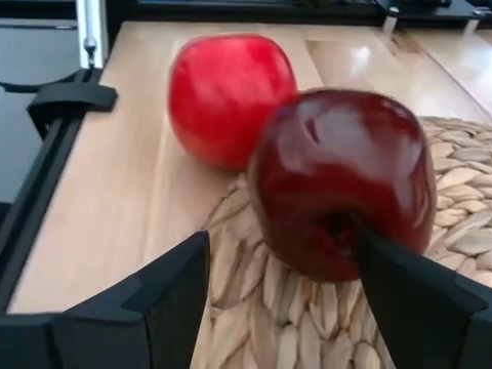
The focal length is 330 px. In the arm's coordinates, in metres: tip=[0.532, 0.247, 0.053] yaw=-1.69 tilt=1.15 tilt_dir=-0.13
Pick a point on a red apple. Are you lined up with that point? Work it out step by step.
Red apple: pixel (230, 97)
Spot straight below the gripper: (279, 305)
Offset right in the picture ≈ -0.026 m
Offset up in the picture ≈ 0.091 m
Picture right, in the arm's axes = (cos(yaw), sin(yaw)) = (cos(-1.69), sin(-1.69)) = (-0.119, -0.993)
Picture up, in the arm's axes = (-sin(yaw), cos(yaw)) = (0.993, -0.119)
Move = offset right · picture right + offset up · picture up = -0.026 · (-0.119, -0.993) + 0.091 · (0.993, -0.119) = (0.093, 0.015) m
Goal = tip + move = (0.532, 0.247) + (0.093, 0.015) = (0.625, 0.262) m
Length of the move = √(0.093² + 0.015²) = 0.094 m
Lined up (within 0.02 m)? 0.094 ≥ 0.02, so no
